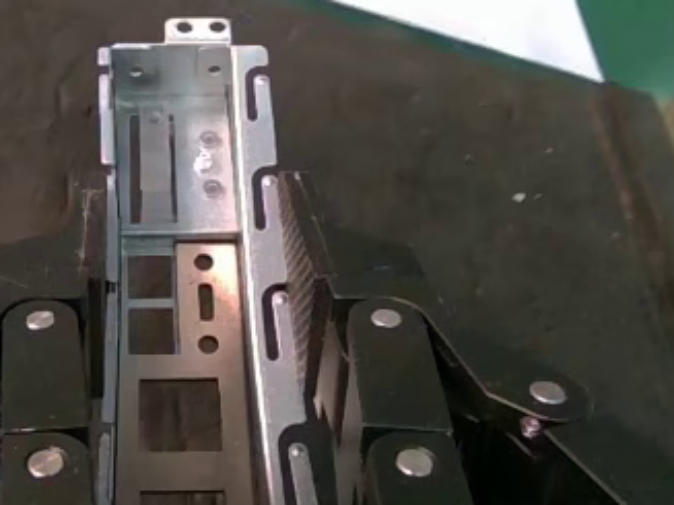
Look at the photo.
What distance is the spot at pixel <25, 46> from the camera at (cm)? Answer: 20.3 cm.
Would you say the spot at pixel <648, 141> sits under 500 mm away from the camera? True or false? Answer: True.
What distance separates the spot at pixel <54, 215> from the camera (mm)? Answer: 191 mm.
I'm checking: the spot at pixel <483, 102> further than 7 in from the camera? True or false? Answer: True.
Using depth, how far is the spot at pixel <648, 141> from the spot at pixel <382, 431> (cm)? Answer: 26.1 cm.
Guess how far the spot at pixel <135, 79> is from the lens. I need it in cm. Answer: 17.5 cm.
